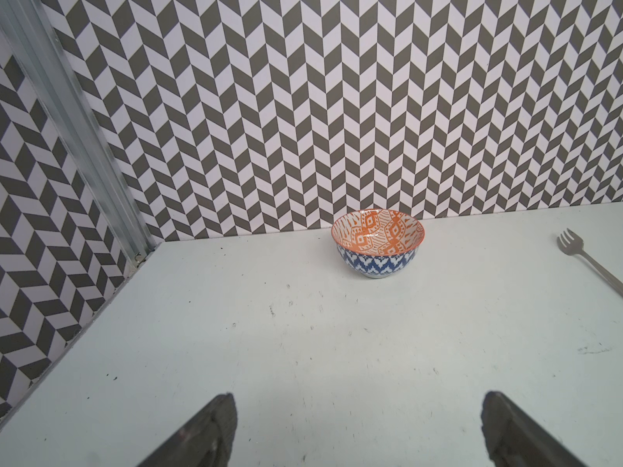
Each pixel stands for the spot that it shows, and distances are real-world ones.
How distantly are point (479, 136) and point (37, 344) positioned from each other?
0.647 metres

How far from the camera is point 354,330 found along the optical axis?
0.268m

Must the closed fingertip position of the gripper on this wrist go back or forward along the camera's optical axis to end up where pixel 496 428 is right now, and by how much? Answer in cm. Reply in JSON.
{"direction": "back", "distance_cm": 2.5}

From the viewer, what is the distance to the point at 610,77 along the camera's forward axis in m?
0.375

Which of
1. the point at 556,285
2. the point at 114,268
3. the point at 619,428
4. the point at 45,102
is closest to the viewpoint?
the point at 619,428

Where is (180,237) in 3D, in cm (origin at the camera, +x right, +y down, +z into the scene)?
(-22.3, 1.0, 48.9)

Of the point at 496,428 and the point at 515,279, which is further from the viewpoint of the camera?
the point at 515,279

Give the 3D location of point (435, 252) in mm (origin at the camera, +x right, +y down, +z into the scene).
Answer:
(187, 27, 367)

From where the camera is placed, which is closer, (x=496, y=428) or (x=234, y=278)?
(x=496, y=428)

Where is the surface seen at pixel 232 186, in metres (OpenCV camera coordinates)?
(-0.123, -0.069, 0.449)

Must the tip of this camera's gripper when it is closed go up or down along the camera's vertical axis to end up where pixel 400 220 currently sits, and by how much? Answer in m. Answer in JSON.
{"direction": "up", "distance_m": 0.073}

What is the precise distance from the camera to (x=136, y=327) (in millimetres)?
318

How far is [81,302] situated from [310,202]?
33.6cm

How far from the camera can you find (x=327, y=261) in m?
0.381

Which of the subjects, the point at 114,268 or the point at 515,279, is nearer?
the point at 515,279

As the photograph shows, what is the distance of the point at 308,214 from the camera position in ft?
1.542

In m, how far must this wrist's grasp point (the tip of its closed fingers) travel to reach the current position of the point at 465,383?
0.177

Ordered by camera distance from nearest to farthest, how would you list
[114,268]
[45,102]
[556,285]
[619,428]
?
[619,428]
[556,285]
[45,102]
[114,268]

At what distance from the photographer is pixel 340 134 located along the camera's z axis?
0.416m

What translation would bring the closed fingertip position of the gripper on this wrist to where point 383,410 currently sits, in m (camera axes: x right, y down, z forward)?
(0.045, 0.078, 0.106)

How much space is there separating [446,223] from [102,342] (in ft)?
1.614

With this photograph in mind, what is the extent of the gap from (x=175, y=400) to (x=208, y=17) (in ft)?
1.324

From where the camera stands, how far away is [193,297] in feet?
1.144

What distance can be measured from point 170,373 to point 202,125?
12.18 inches

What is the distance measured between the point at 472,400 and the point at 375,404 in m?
0.080

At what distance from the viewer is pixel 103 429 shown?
0.226 metres

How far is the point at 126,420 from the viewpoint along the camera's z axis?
0.748 ft
